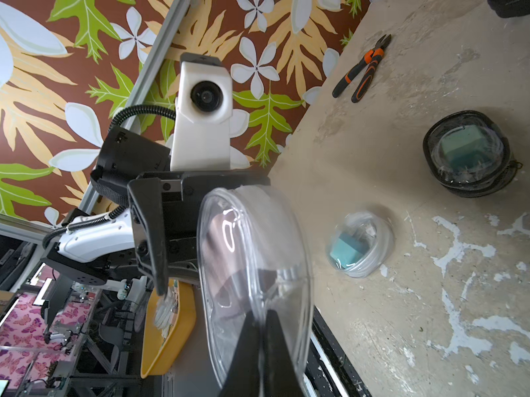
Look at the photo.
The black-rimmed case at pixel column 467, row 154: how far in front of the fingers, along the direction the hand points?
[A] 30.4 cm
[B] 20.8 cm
B
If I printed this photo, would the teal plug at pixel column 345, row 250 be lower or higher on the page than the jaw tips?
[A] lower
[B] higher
B
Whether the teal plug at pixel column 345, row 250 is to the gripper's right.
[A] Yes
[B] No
A
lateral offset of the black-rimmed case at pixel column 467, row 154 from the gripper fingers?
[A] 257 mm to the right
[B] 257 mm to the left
A
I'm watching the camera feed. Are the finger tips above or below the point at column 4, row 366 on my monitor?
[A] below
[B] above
B
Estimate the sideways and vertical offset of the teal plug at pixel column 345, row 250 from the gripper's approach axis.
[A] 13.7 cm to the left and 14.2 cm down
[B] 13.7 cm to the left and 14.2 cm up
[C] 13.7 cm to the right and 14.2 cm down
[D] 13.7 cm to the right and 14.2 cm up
C
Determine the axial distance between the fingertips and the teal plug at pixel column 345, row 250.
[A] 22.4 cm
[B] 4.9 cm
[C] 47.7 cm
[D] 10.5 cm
A
